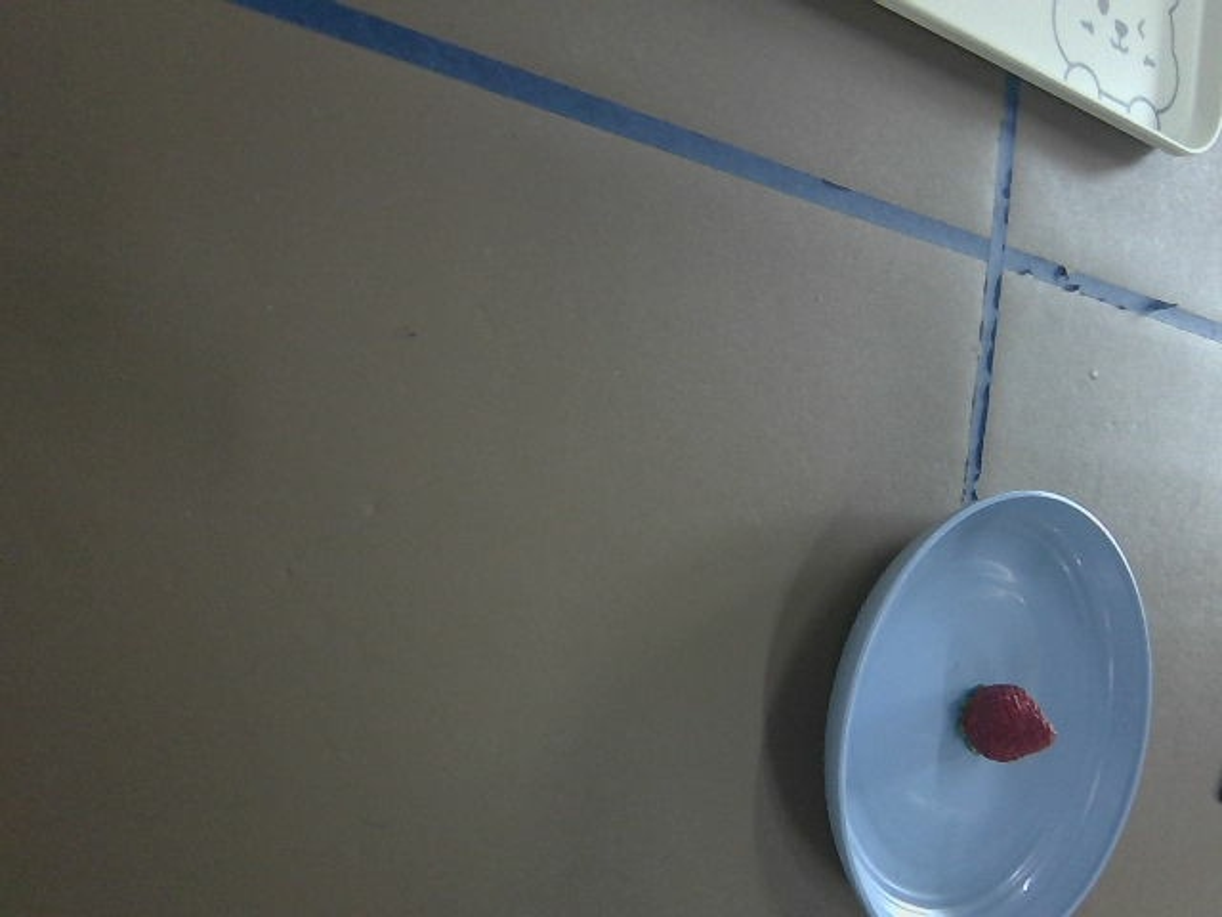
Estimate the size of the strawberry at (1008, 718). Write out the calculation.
Real size ≈ 3.4 cm
Edge pixels: (968, 745), (1035, 701)
Size in pixels = √((1035 - 968)² + (745 - 701)²) = 80 px
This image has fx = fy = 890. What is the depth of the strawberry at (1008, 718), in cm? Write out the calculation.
Depth = focal length × real size / size in pixels = 890 × 3.4 / 80 = 37.8 cm
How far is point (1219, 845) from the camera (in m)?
0.507
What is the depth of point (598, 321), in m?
0.293
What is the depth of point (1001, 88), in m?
0.385
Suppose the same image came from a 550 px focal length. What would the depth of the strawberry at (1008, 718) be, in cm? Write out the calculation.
Depth = focal length × real size / size in pixels = 550 × 3.4 / 80 = 23.4 cm
